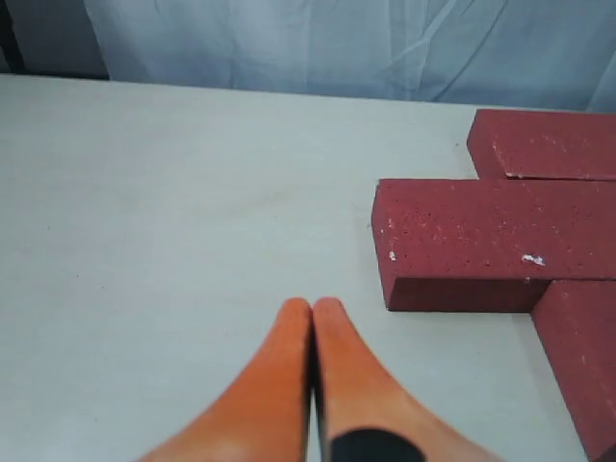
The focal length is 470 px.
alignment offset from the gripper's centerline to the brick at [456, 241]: right 13 cm / down 10 cm
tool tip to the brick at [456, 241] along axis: 27 cm
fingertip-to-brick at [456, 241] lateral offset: right 13 cm
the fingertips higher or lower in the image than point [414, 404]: higher
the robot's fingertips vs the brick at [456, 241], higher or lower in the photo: lower
